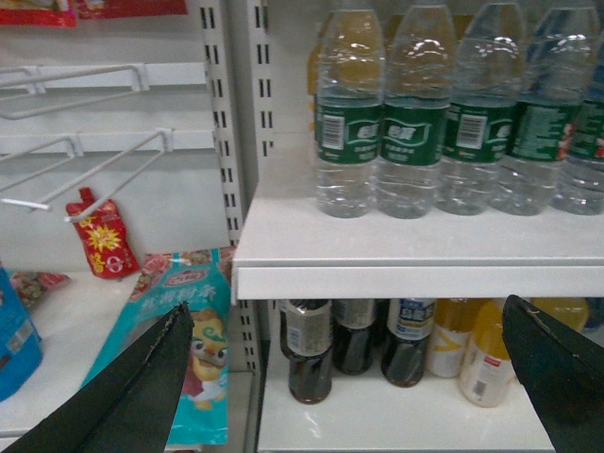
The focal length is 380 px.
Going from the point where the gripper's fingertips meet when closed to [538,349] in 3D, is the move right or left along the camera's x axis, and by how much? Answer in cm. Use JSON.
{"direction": "right", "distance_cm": 4.4}

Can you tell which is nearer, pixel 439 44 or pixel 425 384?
pixel 439 44

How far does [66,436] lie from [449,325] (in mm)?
535

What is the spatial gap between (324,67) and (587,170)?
28.8 cm

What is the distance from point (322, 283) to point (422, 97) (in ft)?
0.63

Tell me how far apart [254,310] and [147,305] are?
0.25m

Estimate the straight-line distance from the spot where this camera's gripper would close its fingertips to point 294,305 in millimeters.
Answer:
381

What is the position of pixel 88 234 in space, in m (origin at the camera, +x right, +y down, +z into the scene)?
(-0.406, -0.004, 0.695)

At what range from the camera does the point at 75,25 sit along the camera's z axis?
0.51 meters

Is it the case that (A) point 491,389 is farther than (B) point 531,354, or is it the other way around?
(A) point 491,389

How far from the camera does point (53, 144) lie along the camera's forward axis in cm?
59.9

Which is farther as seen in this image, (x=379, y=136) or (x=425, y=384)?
(x=425, y=384)

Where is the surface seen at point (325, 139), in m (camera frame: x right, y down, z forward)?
(0.015, -0.096, 0.372)

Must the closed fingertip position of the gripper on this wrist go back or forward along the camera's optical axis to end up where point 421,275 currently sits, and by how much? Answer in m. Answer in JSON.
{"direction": "forward", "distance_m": 0.239}

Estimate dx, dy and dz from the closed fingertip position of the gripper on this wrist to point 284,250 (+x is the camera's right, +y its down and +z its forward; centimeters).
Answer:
(-3.2, -1.0, 25.6)

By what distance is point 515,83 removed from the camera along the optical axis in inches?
13.56

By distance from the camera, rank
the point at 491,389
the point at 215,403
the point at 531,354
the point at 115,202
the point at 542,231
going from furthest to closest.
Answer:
the point at 115,202 > the point at 491,389 > the point at 215,403 > the point at 542,231 > the point at 531,354

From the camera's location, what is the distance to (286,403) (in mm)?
551

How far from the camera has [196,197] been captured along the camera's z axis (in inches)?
27.11

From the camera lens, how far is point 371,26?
1.103ft

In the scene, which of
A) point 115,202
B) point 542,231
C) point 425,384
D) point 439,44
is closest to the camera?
point 439,44

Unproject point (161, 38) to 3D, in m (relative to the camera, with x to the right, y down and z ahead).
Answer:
(-0.217, -0.293, 0.555)

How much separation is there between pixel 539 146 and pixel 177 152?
0.53 metres

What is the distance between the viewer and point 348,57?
0.34m

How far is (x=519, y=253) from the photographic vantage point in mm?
344

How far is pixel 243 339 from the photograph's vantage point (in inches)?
32.35

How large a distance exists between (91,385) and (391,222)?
35.7 centimetres
